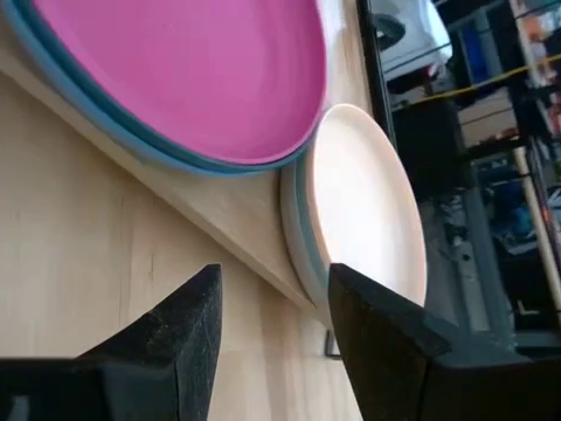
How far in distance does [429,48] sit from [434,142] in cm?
63.3

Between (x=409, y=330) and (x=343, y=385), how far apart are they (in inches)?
12.83

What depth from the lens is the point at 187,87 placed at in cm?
18.2

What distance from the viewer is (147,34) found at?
17.0 centimetres

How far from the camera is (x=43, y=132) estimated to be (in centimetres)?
19.2

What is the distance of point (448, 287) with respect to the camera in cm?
286.2

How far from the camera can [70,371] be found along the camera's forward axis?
0.105 ft

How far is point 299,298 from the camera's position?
0.265 meters

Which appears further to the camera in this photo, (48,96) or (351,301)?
(48,96)

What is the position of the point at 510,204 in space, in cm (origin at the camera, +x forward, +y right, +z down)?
(273.8, 156.7, -4.3)

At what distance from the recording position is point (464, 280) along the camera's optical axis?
2904 millimetres

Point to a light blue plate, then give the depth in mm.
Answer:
(95,111), 136 mm

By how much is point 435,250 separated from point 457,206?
41.1 centimetres

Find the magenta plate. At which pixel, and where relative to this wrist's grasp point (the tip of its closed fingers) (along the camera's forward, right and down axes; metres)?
(188, 70), offset (0.075, -0.046, -0.089)

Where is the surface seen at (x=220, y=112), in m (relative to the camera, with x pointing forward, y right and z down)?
(0.195, -0.032, -0.051)

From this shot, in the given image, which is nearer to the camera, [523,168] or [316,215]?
[316,215]

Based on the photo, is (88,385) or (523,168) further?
(523,168)

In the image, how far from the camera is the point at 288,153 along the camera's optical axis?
0.205 metres

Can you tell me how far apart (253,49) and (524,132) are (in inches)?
117.36

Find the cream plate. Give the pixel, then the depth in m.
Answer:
(369, 216), 0.338 m
